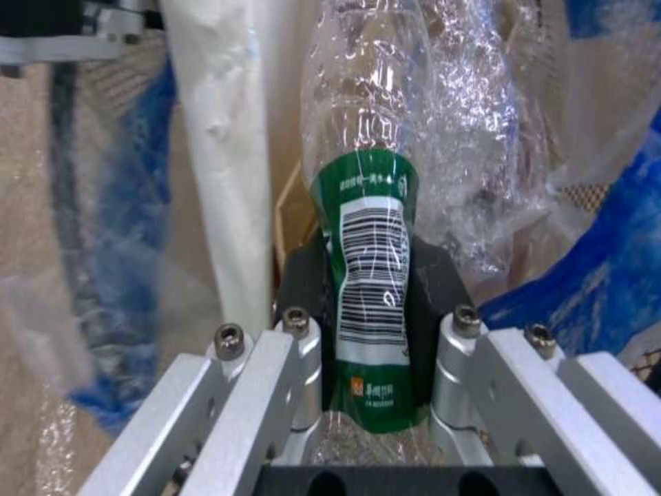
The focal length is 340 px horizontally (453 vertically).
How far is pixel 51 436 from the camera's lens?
1.371 ft

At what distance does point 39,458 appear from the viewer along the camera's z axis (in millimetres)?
411

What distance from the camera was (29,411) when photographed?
0.425 m

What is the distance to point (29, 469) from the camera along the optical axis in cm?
40.8

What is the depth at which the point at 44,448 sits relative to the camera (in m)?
0.414

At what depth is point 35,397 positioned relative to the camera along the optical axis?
0.429 metres
